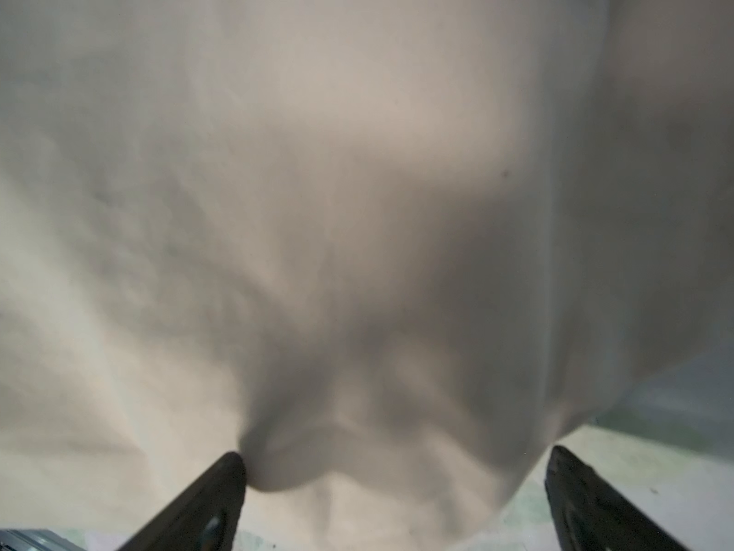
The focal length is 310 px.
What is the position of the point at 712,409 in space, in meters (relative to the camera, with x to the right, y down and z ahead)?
(0.106, 0.038, 0.085)

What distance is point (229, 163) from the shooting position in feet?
0.273

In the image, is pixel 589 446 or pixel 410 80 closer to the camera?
pixel 410 80

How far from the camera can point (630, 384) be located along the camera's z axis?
9.1 cm

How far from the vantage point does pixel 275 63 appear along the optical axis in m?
0.077

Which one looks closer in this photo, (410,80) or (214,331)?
(410,80)

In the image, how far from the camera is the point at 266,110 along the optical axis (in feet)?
0.262

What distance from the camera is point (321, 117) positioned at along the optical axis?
78 mm

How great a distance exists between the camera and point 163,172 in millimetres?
85

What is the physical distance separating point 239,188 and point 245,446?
0.072m

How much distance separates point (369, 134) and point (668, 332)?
0.331ft

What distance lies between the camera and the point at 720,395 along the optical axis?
0.084 meters

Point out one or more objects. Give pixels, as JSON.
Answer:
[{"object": "beige cloth", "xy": [323, 215]}]

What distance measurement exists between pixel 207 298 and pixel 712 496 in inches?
6.66

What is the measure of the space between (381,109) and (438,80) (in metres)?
0.015

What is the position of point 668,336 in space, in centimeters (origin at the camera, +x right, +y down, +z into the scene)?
(9.0, 1.7, 8.5)

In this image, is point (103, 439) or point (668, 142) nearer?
point (668, 142)

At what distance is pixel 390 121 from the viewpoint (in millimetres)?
76
